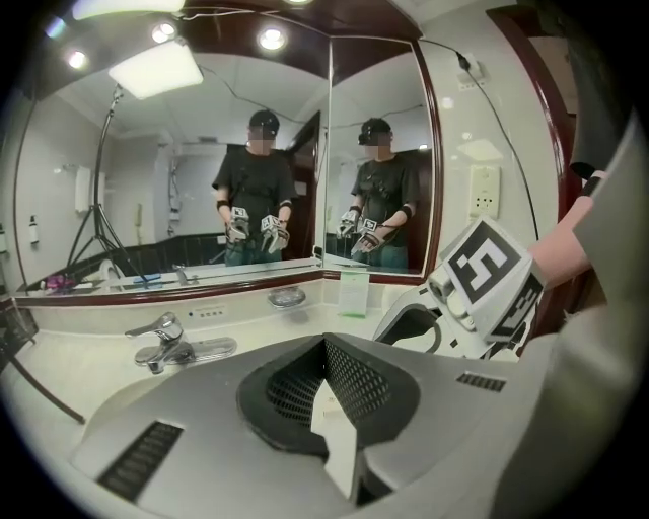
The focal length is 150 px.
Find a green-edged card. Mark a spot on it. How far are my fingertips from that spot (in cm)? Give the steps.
Where the fingertips would meet: at (331, 327), depth ≈ 11.0 cm
Green-edged card: at (352, 293), depth ≈ 47.5 cm
Ahead = object depth − fingertip depth = 47.5 − 11.0 = 36.5 cm
Right of the fingertips ≈ 9.4 cm
Down from the fingertips ≈ 6.1 cm
Straight-line distance = √(ahead² + right² + down²) = √(36.5² + 9.4² + 6.1²) = 38.2 cm
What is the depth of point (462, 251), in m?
0.104
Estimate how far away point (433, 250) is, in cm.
44.0
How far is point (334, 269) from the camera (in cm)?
51.7
